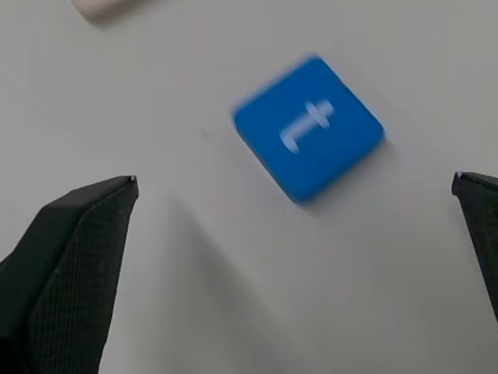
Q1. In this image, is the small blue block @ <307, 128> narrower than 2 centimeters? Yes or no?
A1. no

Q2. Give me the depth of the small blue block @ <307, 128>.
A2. 0.129 meters

